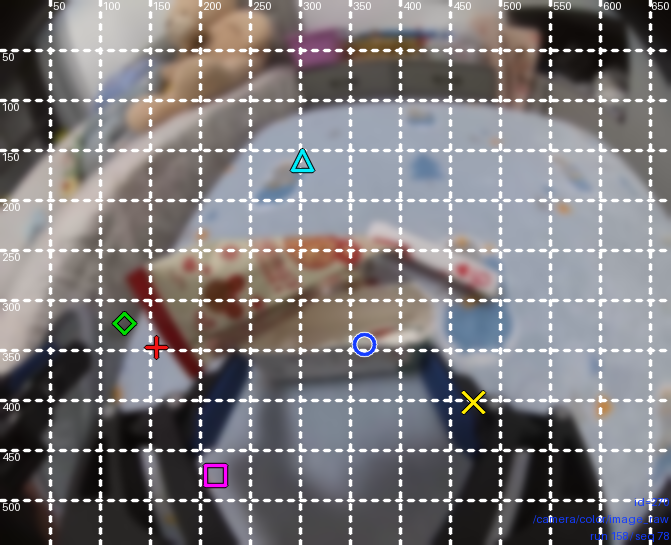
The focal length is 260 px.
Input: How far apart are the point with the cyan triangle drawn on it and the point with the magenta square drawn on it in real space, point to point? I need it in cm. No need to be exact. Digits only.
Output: 30
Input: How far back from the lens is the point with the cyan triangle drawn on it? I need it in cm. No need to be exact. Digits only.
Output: 27
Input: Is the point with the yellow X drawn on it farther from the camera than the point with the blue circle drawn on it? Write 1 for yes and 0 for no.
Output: 0
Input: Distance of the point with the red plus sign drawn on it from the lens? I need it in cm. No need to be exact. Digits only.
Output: 16
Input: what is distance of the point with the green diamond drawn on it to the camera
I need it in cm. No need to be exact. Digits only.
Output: 37
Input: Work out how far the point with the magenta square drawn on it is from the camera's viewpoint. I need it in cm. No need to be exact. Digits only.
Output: 10
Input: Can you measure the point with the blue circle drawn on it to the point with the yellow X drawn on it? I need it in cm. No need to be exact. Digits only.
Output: 5
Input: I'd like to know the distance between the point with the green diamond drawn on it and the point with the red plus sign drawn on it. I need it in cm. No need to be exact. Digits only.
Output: 35
